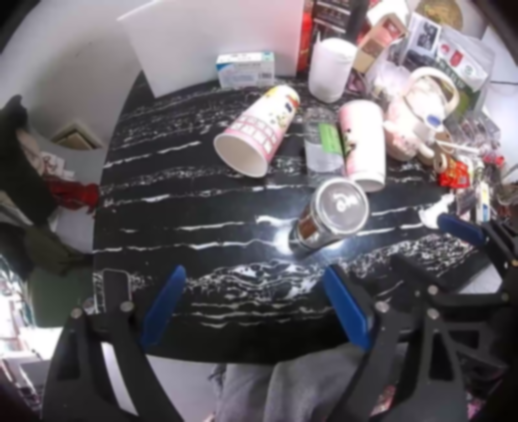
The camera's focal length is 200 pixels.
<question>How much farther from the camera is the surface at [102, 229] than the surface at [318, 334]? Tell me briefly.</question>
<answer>I'd say 6.8 cm.</answer>
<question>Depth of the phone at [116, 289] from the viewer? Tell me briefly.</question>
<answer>Depth: 26.8 cm.</answer>
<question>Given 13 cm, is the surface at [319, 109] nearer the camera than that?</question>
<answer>No</answer>
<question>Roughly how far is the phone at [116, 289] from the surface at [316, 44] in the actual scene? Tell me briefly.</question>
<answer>Around 58.8 cm, point to point.</answer>
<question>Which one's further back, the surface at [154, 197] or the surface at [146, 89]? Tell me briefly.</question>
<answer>The surface at [146, 89] is farther.</answer>
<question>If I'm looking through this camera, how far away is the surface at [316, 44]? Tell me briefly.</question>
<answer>Looks like 27.7 cm.</answer>
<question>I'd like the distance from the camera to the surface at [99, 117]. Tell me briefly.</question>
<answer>It's 62.1 cm away.</answer>
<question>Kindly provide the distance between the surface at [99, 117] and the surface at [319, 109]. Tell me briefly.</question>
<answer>Looks like 90.6 cm.</answer>
